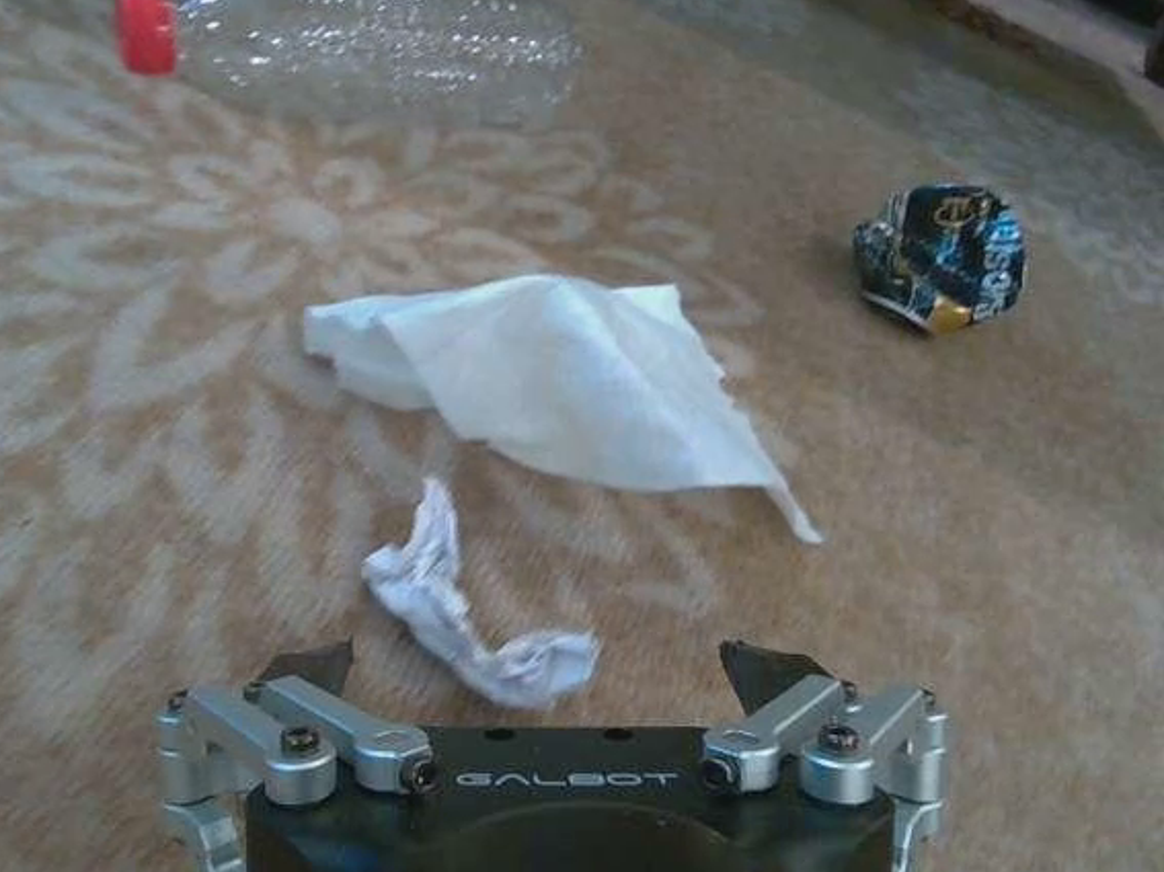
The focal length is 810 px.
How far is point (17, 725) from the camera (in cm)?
19.0
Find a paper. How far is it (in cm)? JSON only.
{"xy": [411, 579], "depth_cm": 23.9}
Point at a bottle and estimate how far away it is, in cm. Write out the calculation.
Location: (341, 48)
Endpoints: (120, 39), (578, 57)
Apparent size = √((578 - 120)² + (57 - 39)²) = 458 px
Physical size ≈ 23.2 cm
Depth = focal length × physical size / apparent size = 810 × 23.2 / 458 = 41.0 cm
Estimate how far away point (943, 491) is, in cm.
36.4
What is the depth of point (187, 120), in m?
0.371
